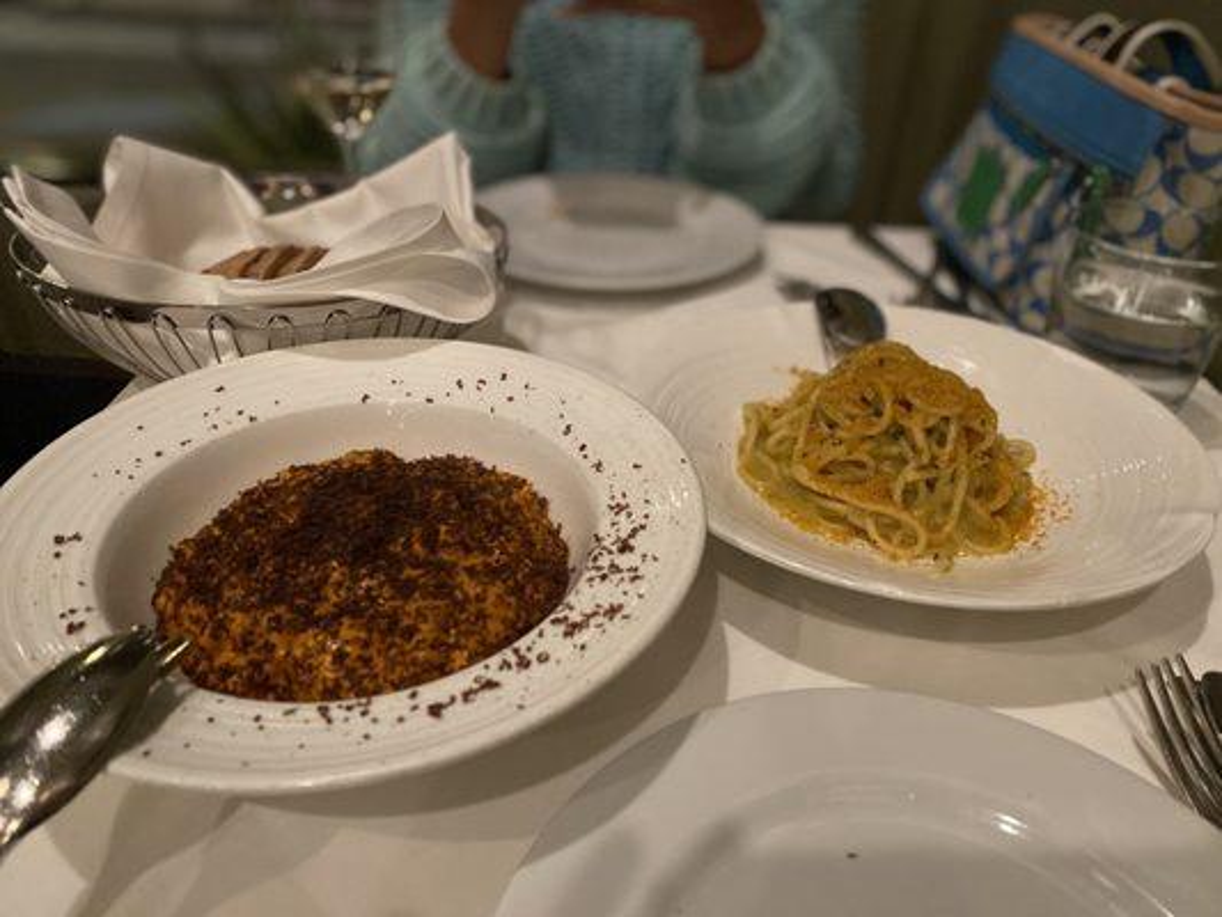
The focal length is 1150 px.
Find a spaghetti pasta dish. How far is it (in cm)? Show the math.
Location: (890, 459)
Opposite edges: (743, 420), (1035, 498)
Apparent span = √((1035 - 743)² + (498 - 420)²) = 302 px
Real span ≈ 15.6 cm
Distance = focal length · real span / apparent span = 1150 · 15.6 / 302 = 59.4 cm
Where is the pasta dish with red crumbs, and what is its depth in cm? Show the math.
Location: (361, 578)
Opposite edges: (159, 615), (562, 542)
Apparent span = √((562 - 159)² + (615 - 542)²) = 410 px
Real span ≈ 16.7 cm
Distance = focal length · real span / apparent span = 1150 · 16.7 / 410 = 46.8 cm
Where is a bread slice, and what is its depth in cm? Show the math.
Location: (269, 262)
Opposite edges: (205, 271), (326, 251)
Apparent span = √((326 - 205)² + (271 - 251)²) = 123 px
Real span ≈ 6.6 cm
Distance = focal length · real span / apparent span = 1150 · 6.6 / 123 = 61.7 cm
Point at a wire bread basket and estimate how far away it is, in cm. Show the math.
Location: (216, 324)
Opposite edges: (56, 319), (468, 328)
Apparent span = √((468 - 56)² + (328 - 319)²) = 412 px
Real span ≈ 20.4 cm
Distance = focal length · real span / apparent span = 1150 · 20.4 / 412 = 56.9 cm
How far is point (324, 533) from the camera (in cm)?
48.7
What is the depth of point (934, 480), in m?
0.59
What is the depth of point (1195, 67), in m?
0.72
